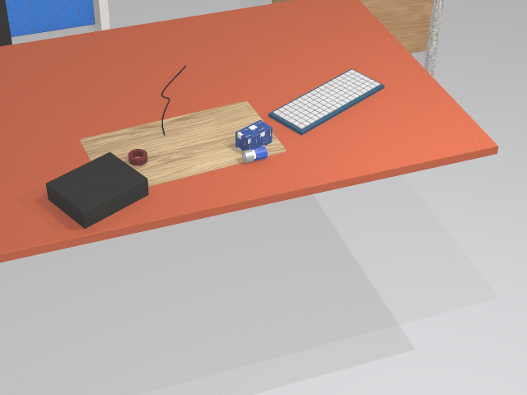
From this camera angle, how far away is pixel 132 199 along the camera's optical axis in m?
2.453

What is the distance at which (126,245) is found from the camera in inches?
147.49

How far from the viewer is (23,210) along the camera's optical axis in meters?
2.432

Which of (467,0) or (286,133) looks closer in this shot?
(286,133)

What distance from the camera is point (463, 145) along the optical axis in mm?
2687

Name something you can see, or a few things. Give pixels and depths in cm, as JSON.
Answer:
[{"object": "keyboard", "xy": [325, 101], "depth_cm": 281.6}]

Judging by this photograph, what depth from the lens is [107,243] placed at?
12.321ft

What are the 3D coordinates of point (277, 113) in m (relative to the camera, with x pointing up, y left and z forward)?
(0.239, -0.038, 2.764)

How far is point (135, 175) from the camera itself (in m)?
2.463

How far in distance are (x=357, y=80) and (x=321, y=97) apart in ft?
0.490

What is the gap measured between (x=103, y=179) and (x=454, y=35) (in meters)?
3.085

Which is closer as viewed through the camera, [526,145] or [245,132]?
[245,132]

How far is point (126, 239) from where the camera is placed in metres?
3.776

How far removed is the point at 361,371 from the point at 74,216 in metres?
1.300

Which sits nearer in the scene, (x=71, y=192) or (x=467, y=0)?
(x=71, y=192)

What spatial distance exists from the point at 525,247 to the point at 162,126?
1.718 metres

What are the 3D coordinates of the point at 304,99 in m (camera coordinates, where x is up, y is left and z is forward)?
(0.284, -0.118, 2.825)

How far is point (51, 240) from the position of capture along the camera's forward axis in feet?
7.692
